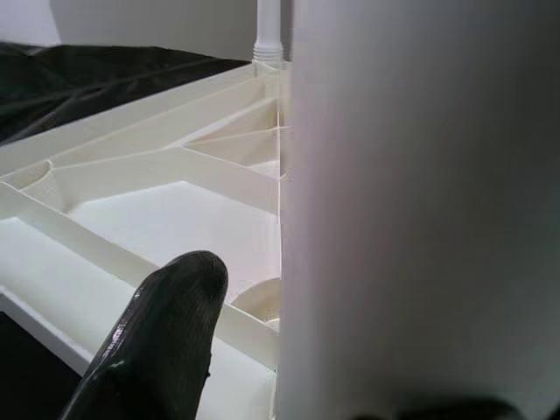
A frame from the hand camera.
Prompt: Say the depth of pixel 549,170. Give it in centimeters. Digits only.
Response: 4.4

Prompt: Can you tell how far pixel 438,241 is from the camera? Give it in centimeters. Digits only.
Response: 4.8

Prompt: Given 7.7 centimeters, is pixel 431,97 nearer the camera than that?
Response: Yes

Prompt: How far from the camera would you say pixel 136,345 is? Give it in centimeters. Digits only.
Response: 6.2

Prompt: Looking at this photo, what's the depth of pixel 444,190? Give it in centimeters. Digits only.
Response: 4.6

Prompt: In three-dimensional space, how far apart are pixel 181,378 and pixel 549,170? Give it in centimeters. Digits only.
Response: 7.1

